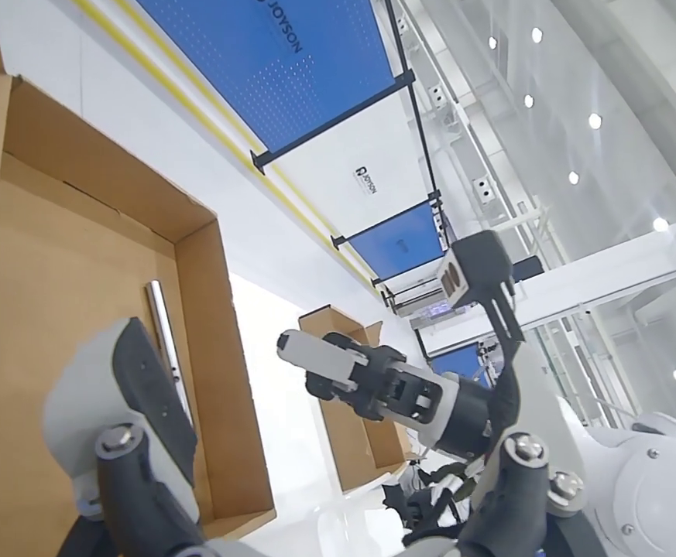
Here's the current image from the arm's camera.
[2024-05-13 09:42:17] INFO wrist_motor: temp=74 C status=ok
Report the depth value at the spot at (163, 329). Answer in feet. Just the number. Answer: 1.1
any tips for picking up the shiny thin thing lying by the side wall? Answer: grip it gently around the middle across its narrow side so it doesn't slip or tip.
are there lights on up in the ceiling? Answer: yes, several are on
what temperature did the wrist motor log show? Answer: the log shows the wrist motor at 74 c.
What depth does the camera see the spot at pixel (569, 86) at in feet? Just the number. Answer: 15.2
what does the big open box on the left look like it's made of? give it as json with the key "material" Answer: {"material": "cardboard"}
